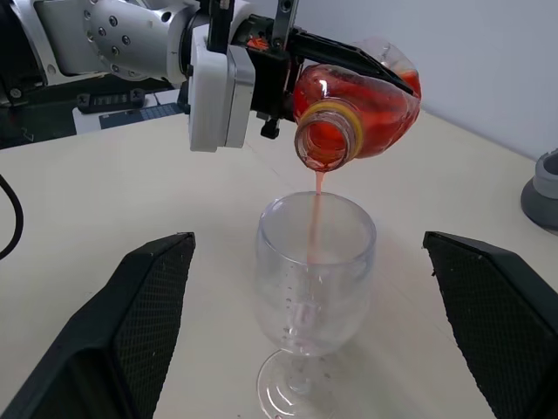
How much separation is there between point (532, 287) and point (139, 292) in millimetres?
75

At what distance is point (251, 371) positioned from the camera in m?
0.29

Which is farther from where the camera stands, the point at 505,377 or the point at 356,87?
the point at 356,87

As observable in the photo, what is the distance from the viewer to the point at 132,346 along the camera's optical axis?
0.06 m

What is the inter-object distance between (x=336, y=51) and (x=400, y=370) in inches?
10.20

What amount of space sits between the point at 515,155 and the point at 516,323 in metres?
0.64

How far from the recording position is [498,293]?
2.77 inches

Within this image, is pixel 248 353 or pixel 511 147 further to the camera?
pixel 511 147

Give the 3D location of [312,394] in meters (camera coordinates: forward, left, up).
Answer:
(0.279, -0.030, -0.150)

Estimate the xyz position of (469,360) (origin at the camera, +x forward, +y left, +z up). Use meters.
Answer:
(0.081, -0.046, -0.036)

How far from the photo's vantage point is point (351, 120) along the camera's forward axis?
0.18 m

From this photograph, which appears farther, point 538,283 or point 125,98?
point 125,98

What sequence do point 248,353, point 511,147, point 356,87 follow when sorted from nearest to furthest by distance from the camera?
point 356,87 → point 248,353 → point 511,147

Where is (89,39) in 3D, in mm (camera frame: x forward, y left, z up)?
(224, 121, 111)

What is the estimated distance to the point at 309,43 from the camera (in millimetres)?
198

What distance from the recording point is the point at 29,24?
0.21 m

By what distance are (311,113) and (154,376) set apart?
14.2 centimetres

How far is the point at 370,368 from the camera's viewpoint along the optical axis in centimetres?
29.5

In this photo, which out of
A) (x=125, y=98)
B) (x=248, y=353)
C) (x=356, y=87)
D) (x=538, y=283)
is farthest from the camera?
(x=125, y=98)

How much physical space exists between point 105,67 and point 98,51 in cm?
1.2

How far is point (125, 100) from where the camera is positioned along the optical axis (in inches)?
38.72

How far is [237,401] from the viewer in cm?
27.3

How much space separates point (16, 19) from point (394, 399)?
0.38m
